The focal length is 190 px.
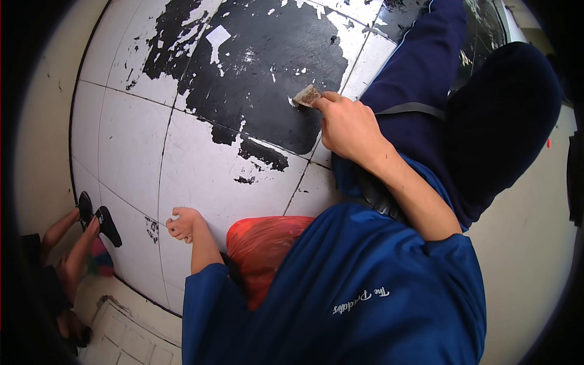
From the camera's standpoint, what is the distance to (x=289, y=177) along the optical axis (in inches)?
18.90

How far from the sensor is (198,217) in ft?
1.57

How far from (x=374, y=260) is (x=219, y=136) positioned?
427mm

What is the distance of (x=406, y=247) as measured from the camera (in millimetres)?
234

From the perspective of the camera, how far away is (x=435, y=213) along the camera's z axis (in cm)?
23.1

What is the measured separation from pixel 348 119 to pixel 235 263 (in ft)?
1.25

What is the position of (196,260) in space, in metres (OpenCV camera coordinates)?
(-0.218, 0.173, 0.326)

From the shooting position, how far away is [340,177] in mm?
368

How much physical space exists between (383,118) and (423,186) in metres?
0.15

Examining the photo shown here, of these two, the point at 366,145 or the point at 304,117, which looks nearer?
the point at 366,145

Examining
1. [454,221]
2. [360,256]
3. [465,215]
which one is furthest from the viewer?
[465,215]

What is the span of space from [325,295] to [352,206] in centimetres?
16.4

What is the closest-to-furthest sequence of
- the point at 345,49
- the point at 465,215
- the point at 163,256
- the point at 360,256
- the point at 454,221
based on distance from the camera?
the point at 360,256
the point at 454,221
the point at 465,215
the point at 345,49
the point at 163,256

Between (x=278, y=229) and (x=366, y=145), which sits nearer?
(x=366, y=145)

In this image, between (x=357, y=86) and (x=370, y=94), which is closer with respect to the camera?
(x=370, y=94)

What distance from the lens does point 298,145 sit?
17.76 inches

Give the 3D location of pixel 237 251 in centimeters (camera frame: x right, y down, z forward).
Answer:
(-15.0, 17.7, 41.8)

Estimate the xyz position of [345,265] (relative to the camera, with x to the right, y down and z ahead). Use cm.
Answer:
(5.3, 9.9, 19.2)

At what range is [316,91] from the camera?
1.202 ft

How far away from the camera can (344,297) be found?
161 mm

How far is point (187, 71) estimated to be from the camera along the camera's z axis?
367 mm

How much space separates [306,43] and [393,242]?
1.471 feet

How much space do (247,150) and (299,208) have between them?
8.18 inches
